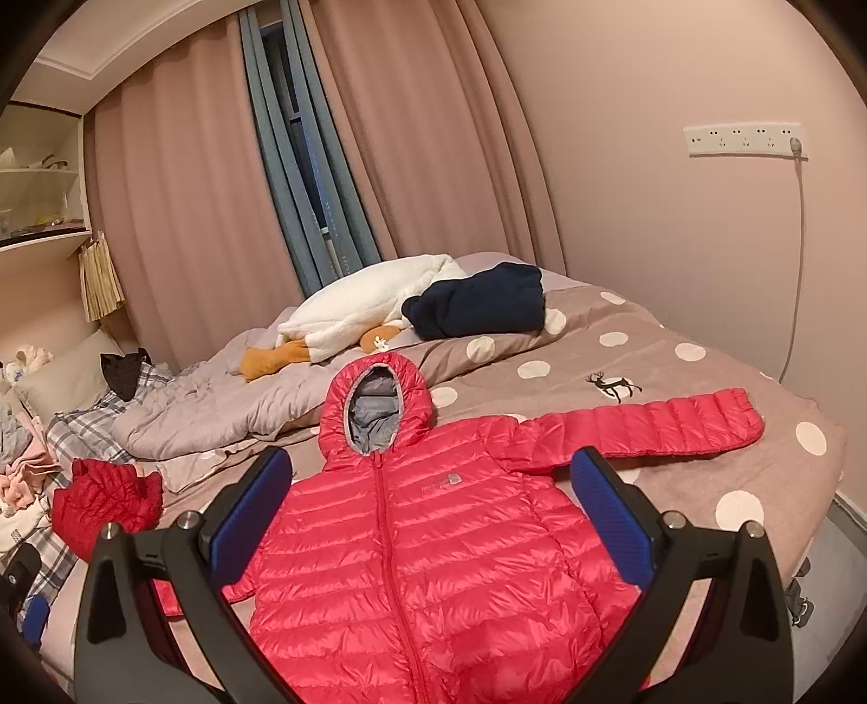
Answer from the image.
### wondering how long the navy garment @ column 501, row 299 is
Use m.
about 0.304 metres

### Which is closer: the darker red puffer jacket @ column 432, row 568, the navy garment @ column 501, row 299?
the darker red puffer jacket

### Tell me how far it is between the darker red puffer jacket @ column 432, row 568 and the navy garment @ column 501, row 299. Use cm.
about 54.3 centimetres

